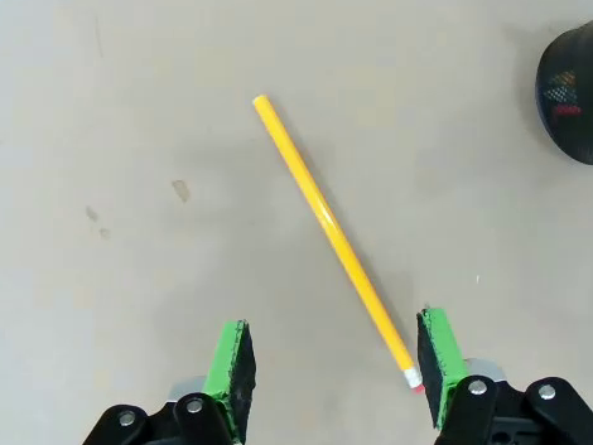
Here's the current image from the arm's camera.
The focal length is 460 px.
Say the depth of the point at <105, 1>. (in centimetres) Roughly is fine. It's roughly 23 centimetres from the lens.
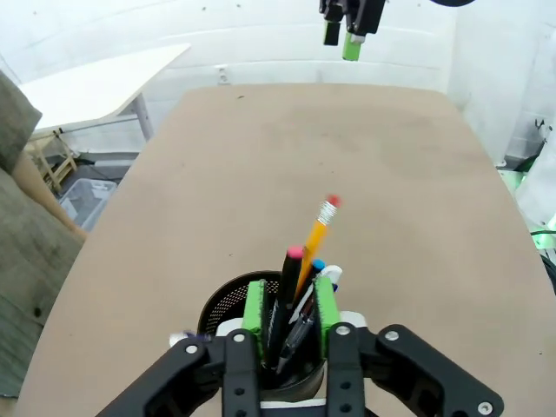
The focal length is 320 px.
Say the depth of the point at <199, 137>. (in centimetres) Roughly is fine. It's roughly 51 centimetres from the lens.
